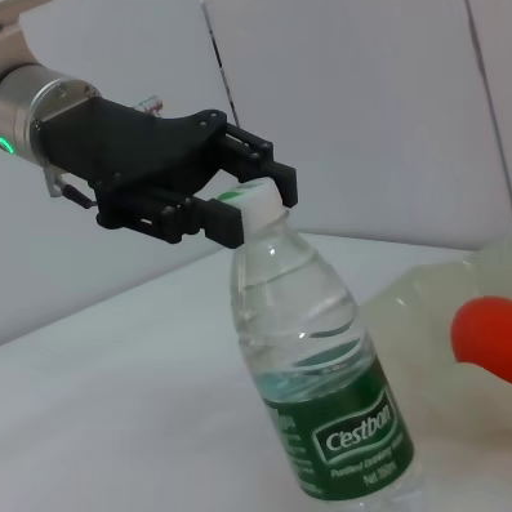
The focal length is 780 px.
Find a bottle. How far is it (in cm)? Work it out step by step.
Pixel: (306, 347)
Edges: (254, 380), (366, 333)
Size in the image = sqrt((366 - 254)^2 + (380 - 333)^2) = 121 px
Real size ≈ 6.3 cm
Distance from the camera = focal length * real size / size in the image = 780 * 6.3 / 121 = 40.6 cm
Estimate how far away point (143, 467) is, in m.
0.532
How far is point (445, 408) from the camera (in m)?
0.442
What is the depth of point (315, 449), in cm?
39.2
